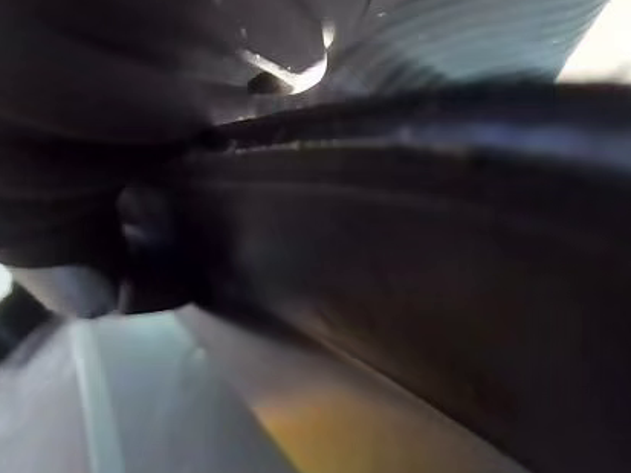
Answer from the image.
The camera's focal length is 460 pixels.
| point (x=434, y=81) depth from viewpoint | 8.0 centimeters. |
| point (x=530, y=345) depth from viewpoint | 6.7 centimeters. |
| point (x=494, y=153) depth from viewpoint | 6.6 centimeters. |
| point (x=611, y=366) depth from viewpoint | 6.0 centimeters. |
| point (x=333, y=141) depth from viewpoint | 7.7 centimeters. |
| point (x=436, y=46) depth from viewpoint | 7.2 centimeters. |
